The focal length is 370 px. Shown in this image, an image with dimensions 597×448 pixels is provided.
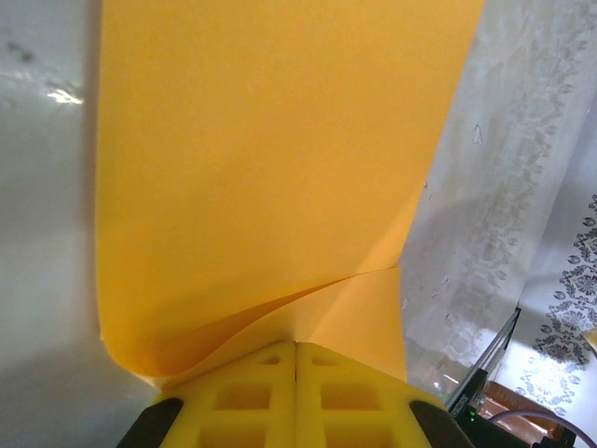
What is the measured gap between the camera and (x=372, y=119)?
8.8 centimetres

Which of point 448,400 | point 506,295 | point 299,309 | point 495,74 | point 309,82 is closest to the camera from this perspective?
point 309,82

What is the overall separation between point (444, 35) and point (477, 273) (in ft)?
0.614

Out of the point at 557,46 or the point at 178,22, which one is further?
the point at 557,46

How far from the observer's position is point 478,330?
0.329 metres

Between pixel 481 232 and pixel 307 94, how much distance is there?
19.0 centimetres

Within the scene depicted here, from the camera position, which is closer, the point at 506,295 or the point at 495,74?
the point at 495,74

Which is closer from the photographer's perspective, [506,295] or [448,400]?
[448,400]

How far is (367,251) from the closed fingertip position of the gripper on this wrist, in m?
0.037

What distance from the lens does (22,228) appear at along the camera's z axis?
1.68 inches

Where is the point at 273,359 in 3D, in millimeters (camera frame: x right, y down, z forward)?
(-4, 29, 81)

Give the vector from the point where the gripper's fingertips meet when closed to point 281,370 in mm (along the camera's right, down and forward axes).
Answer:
(-3, -5, -19)

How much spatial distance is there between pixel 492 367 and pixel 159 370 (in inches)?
23.00

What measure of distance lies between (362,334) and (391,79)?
0.078m

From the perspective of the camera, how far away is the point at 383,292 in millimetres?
124

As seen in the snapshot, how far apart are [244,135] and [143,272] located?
0.027 m

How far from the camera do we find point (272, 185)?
71 mm

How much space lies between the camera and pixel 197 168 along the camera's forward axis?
5.7 cm

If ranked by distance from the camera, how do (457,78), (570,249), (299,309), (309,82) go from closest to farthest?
(309,82) < (299,309) < (457,78) < (570,249)

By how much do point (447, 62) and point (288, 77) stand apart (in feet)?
0.220

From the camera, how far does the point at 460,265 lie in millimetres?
205

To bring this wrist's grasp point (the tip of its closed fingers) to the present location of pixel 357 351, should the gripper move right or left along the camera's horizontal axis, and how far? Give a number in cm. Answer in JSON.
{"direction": "right", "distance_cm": 2.1}

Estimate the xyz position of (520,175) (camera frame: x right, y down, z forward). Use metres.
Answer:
(0.161, -0.037, 0.256)

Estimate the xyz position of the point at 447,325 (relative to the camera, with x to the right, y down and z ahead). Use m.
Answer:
(0.096, 0.061, 0.226)

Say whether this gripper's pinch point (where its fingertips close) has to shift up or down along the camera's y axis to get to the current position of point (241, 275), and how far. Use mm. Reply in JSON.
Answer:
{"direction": "up", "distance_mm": 25}

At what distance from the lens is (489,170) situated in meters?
0.189

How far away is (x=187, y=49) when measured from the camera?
0.050 metres
